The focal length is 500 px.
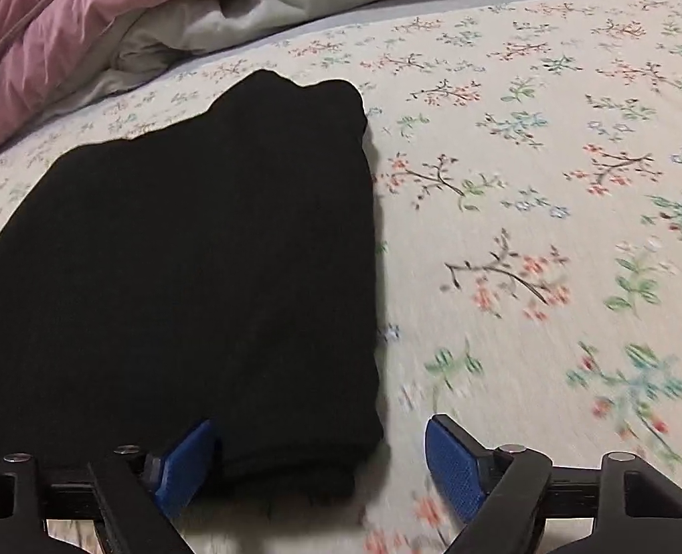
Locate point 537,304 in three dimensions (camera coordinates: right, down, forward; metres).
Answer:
(0.077, 0.010, 0.184)

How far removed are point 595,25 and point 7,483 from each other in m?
0.513

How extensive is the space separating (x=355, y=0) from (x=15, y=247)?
504 mm

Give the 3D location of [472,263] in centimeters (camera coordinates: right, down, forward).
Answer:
(5.6, -0.6, 20.8)

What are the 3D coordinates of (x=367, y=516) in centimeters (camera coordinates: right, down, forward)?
(0.9, 7.4, 14.2)

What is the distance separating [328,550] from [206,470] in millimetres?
48

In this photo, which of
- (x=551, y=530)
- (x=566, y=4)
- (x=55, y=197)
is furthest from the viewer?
(x=566, y=4)

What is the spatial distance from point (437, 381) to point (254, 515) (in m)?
0.078

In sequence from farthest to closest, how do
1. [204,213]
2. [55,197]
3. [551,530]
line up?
[55,197]
[204,213]
[551,530]

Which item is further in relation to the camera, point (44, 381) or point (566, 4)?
point (566, 4)

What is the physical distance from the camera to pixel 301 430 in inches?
5.28

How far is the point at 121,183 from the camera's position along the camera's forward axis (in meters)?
0.280

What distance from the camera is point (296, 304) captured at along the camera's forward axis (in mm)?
184

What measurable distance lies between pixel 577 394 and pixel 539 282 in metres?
0.054

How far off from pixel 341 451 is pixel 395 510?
0.029 m

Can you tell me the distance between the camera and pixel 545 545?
0.109m

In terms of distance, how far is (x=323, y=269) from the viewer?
7.72 inches

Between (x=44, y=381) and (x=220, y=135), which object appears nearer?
(x=44, y=381)

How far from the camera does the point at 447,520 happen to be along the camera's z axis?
0.135 m

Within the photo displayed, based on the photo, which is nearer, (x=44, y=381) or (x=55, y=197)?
(x=44, y=381)

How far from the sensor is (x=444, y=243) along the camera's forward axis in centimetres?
22.1

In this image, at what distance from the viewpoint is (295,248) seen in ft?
0.667

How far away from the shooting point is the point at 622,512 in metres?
0.063
